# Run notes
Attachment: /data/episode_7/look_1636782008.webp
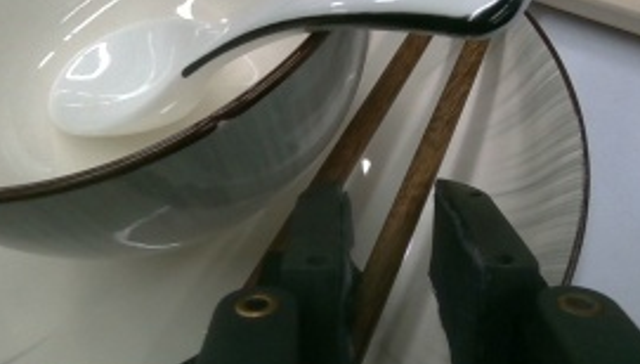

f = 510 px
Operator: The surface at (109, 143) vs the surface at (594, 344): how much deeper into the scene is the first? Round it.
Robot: 3 inches
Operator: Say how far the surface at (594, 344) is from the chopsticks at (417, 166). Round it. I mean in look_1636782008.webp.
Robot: 3 inches
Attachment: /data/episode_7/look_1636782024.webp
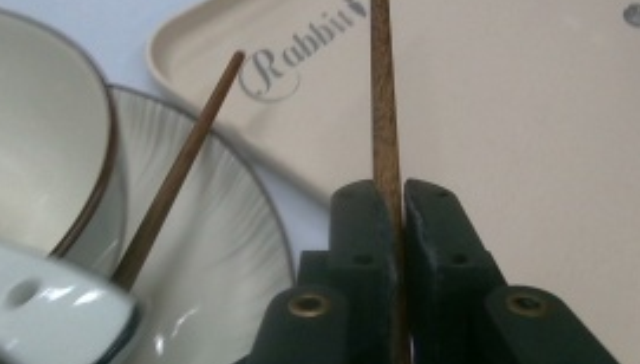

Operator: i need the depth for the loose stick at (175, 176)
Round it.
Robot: 7 inches
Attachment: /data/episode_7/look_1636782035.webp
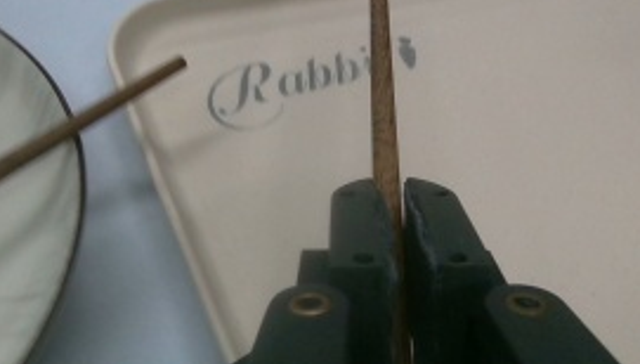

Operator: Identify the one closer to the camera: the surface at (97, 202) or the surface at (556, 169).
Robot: the surface at (97, 202)
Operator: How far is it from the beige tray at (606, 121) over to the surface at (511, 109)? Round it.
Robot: 2 inches
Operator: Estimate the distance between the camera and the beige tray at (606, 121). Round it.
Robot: 9 inches
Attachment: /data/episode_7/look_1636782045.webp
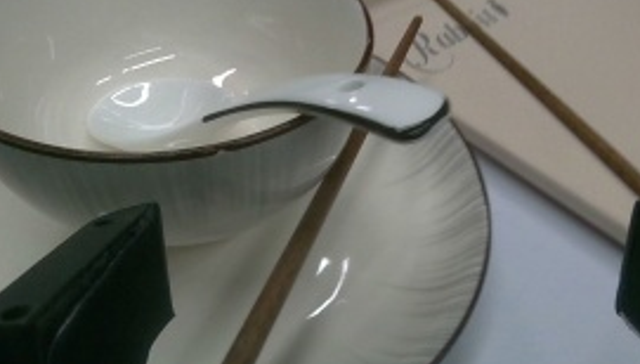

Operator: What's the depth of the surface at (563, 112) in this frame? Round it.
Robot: 10 inches
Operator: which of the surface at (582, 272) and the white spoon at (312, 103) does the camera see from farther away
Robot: the surface at (582, 272)
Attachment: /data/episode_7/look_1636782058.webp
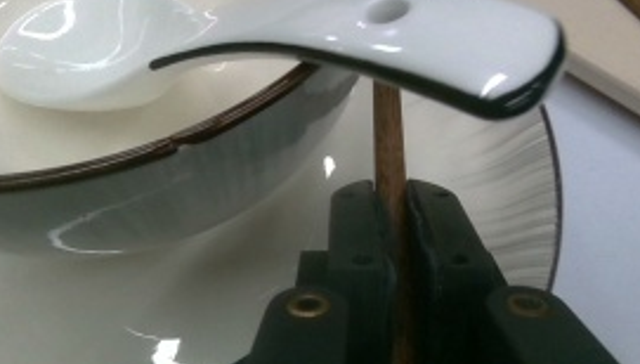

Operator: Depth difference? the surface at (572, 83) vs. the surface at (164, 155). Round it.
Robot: 4 inches
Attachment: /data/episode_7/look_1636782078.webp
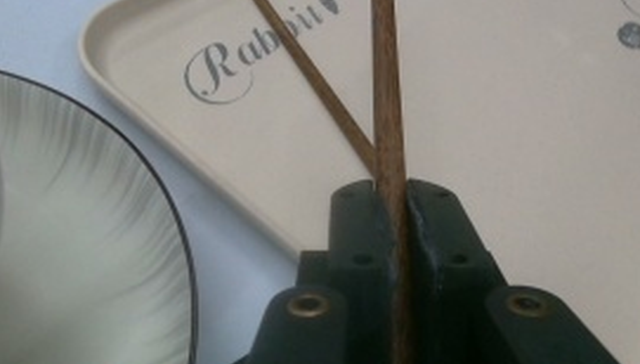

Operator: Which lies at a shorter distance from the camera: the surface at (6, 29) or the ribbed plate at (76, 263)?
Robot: the ribbed plate at (76, 263)
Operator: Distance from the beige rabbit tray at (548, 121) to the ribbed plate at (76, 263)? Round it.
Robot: 8 inches
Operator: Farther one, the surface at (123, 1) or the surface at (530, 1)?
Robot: the surface at (530, 1)
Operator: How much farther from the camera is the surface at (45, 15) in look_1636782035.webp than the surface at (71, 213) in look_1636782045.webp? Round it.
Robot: 3 inches
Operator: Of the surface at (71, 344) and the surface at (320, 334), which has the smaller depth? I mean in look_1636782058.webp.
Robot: the surface at (320, 334)
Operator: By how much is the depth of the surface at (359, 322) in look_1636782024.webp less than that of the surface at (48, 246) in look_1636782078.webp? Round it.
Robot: 3 inches
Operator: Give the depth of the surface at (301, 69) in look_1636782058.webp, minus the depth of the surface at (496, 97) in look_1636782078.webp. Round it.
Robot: -7 inches
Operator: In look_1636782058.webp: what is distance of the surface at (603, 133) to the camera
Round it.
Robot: 6 inches
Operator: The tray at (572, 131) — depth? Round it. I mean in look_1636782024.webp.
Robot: 10 inches
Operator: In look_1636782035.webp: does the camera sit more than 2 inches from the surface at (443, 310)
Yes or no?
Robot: yes
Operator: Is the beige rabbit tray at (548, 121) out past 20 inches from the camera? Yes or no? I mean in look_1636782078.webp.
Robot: no
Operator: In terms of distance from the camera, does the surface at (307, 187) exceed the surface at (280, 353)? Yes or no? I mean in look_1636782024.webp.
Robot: yes
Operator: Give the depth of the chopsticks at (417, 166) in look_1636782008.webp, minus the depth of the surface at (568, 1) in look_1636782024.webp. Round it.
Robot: -8 inches
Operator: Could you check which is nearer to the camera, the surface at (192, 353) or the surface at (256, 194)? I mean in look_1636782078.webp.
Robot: the surface at (192, 353)
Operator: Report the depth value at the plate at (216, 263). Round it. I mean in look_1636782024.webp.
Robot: 7 inches
